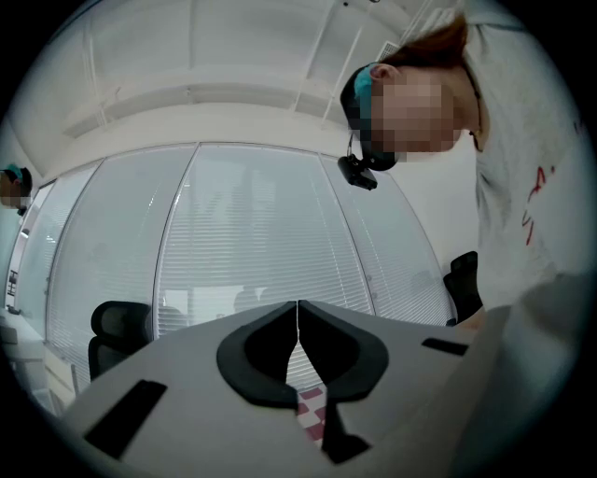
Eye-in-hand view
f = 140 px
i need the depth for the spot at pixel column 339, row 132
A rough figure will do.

1.77 meters

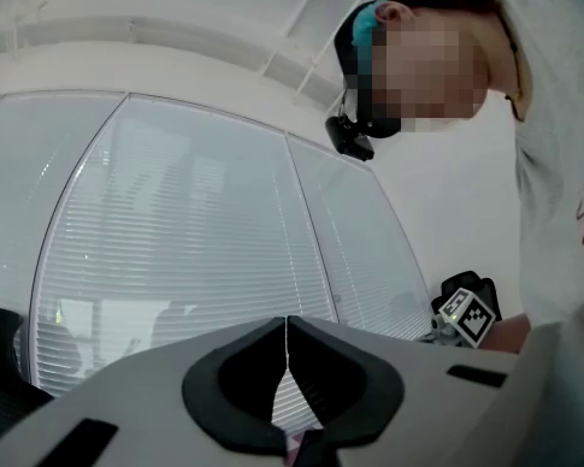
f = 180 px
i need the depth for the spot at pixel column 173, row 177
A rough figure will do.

0.65 meters

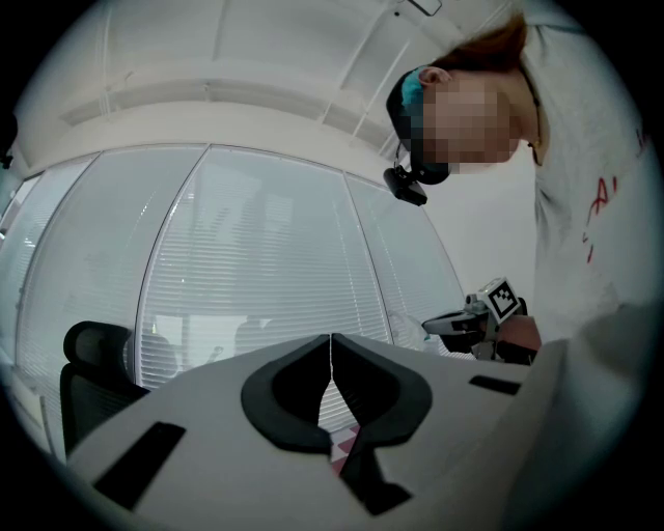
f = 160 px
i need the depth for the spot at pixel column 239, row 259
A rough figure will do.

0.60 meters

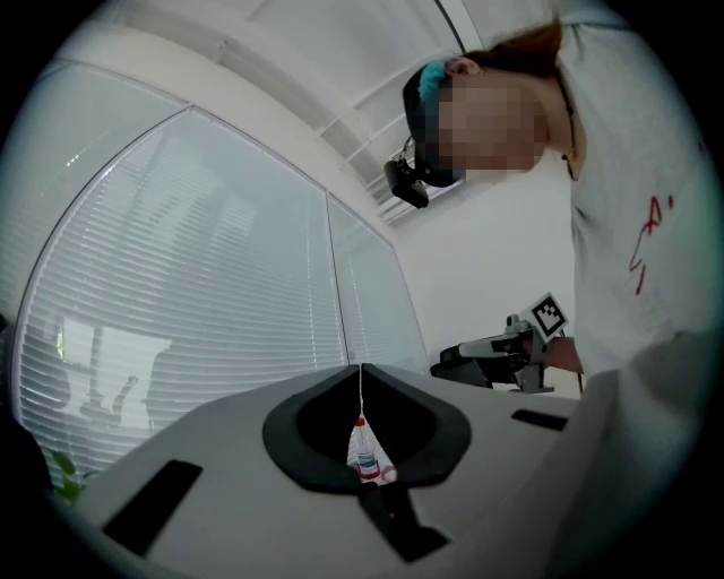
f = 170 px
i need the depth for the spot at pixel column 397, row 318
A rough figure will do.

1.35 meters

